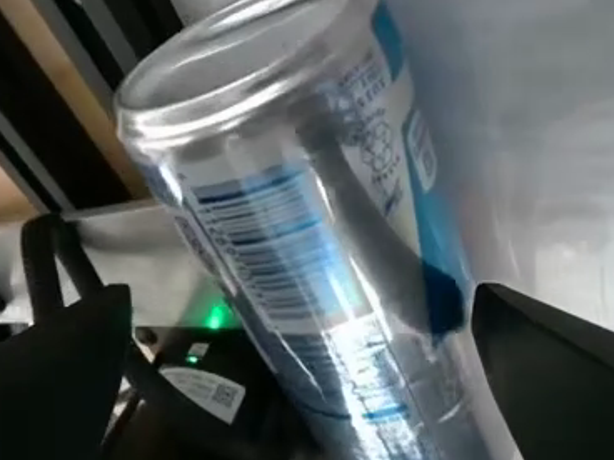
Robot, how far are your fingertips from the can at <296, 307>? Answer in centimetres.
Estimated at 1.0 centimetres.
